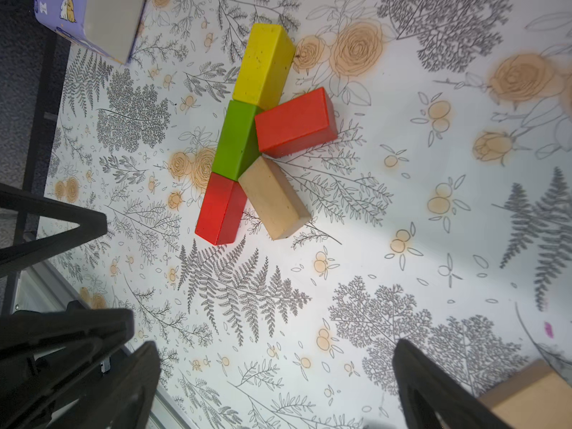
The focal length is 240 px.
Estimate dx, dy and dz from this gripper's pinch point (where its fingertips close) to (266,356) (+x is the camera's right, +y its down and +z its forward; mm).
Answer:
(-14, 73, 129)

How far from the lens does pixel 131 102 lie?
0.310 meters

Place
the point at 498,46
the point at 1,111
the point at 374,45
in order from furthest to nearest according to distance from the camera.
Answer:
the point at 1,111, the point at 374,45, the point at 498,46

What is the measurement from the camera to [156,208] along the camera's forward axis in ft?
0.942

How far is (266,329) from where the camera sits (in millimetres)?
225

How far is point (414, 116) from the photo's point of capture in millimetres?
179

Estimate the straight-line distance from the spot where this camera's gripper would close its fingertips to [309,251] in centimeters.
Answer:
11.9

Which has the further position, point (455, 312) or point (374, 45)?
point (374, 45)

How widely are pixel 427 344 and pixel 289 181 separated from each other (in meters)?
0.155

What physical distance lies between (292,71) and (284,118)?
0.059 metres

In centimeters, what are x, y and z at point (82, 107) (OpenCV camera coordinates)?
(-31.7, -15.5, 35.6)

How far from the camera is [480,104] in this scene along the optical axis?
0.164 meters

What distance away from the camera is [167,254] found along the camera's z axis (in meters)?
0.279

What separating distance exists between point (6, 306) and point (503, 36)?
790 millimetres

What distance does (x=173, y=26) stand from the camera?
0.279m

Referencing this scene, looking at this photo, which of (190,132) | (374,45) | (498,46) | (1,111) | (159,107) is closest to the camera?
(498,46)

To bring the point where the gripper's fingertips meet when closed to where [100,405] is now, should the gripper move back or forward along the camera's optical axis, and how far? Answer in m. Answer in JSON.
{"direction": "back", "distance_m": 0.034}

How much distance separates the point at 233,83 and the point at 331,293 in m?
0.211

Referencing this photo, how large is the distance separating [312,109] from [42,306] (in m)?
0.552

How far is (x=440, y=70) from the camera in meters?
0.173

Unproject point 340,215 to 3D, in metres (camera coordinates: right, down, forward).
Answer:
(0.044, 0.001, 0.199)

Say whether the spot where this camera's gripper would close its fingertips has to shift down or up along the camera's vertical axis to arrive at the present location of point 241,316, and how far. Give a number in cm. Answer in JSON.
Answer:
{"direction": "down", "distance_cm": 4.3}

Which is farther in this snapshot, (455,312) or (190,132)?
(190,132)

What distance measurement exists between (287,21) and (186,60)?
0.409 feet

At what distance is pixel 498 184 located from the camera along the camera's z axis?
0.160 metres

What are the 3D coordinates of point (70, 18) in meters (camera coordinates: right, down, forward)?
(-0.248, -0.209, 0.263)

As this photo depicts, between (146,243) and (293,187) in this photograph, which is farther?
(146,243)
